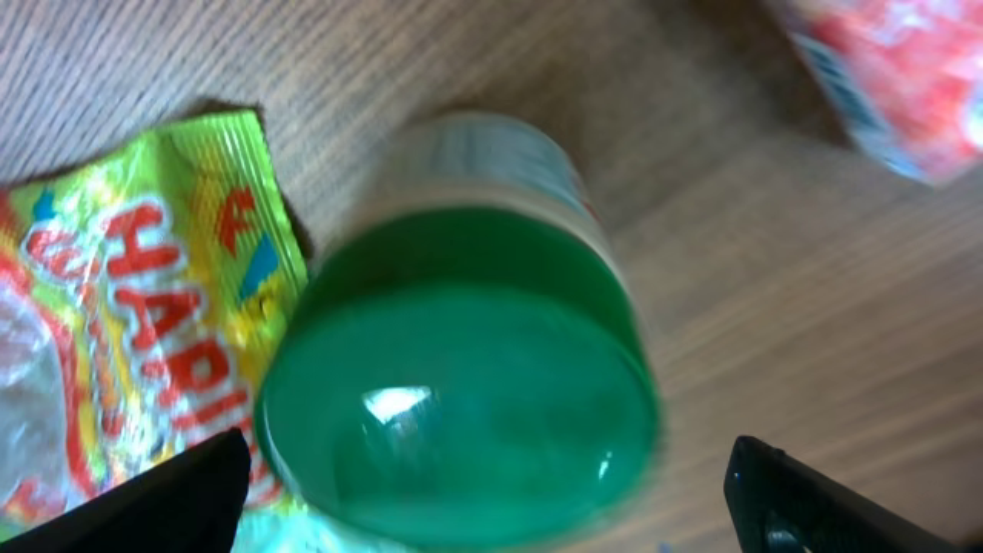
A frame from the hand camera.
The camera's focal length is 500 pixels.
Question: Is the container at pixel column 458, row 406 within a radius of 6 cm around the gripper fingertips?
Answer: Yes.

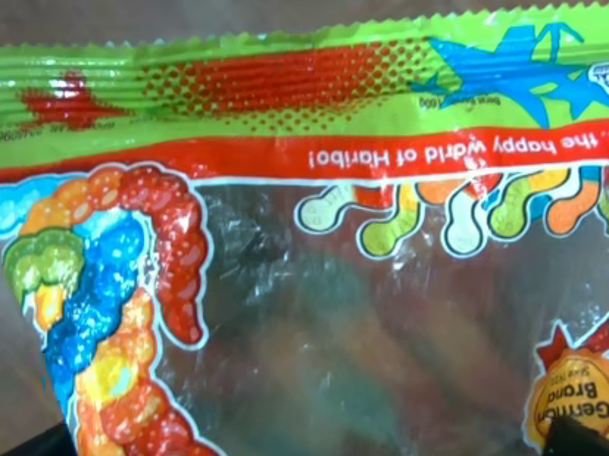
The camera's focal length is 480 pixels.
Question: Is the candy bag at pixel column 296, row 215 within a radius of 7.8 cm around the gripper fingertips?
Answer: Yes.

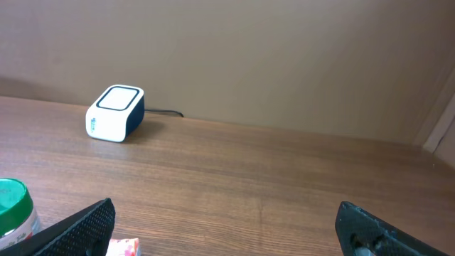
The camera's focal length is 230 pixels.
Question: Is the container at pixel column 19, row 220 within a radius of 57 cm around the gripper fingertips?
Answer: Yes.

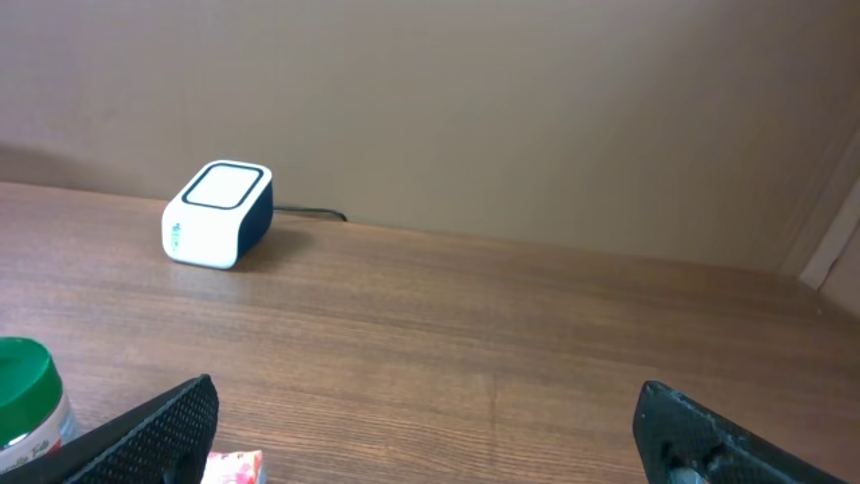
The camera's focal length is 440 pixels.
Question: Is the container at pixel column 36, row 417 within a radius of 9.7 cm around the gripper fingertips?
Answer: No.

